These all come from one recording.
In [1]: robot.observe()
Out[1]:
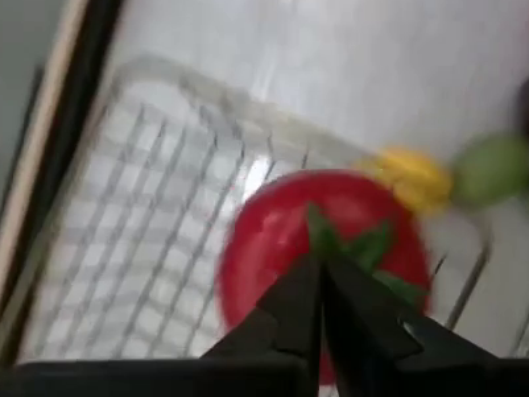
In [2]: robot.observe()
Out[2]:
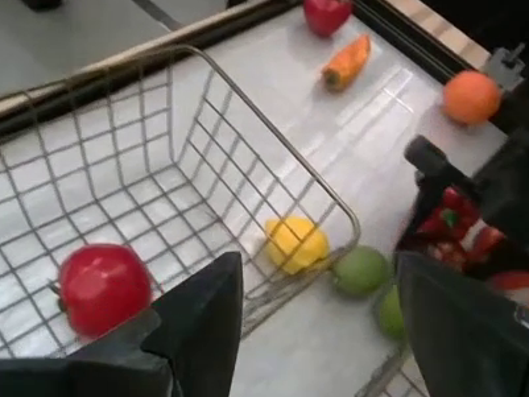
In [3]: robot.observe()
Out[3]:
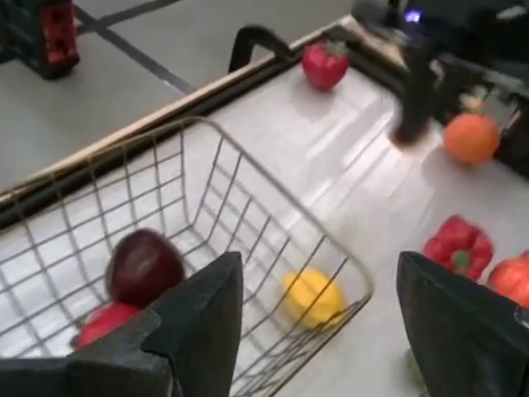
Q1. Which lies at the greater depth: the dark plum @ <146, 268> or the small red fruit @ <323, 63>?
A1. The small red fruit is deeper.

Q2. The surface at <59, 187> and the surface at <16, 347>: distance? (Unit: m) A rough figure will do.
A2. Best guess: 0.17 metres.

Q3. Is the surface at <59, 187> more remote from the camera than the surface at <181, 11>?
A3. No

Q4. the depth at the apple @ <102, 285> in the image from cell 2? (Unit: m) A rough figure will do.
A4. Roughly 0.30 metres from the viewpoint.

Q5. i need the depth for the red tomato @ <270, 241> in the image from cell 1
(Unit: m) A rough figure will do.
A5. Close to 0.12 metres.

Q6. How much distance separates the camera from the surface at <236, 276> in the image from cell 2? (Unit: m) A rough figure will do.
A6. That's 0.09 metres.

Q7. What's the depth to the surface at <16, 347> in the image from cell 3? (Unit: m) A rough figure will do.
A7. Somewhere near 0.36 metres.

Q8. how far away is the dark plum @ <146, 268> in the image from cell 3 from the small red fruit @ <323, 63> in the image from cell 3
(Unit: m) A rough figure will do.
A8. I get 0.43 metres.

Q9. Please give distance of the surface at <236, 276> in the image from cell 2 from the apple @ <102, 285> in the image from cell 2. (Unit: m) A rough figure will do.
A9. Straight line: 0.23 metres.

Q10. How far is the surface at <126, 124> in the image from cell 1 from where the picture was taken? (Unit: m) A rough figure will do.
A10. 0.37 metres or so.

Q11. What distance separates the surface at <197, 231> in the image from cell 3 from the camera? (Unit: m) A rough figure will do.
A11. 0.47 metres, roughly.

